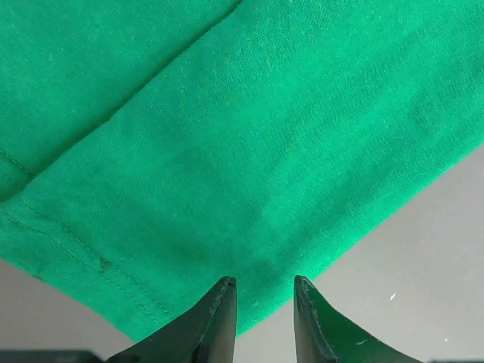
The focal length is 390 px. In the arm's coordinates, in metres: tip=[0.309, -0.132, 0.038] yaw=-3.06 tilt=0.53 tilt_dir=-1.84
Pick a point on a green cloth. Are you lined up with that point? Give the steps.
Green cloth: pixel (310, 113)
Spot straight below the gripper: (256, 267)
Error right in the picture ≈ 0.022 m
Error up in the picture ≈ 0.061 m
Picture right, in the arm's axes = (cos(yaw), sin(yaw)) = (cos(-3.06), sin(-3.06)) = (-0.997, -0.082)
Picture up, in the arm's axes = (-sin(yaw), cos(yaw)) = (0.082, -0.997)
Move = error right × picture right + error up × picture up = 0.022 × (-0.997, -0.082) + 0.061 × (0.082, -0.997) = (-0.017, -0.063) m
New position = tip + move = (0.309, -0.132) + (-0.017, -0.063) = (0.292, -0.195) m
Length of the move = √((-0.017)² + (-0.063)²) = 0.065 m
Lined up (within 0.02 m)? 0.065 ≥ 0.02, so no
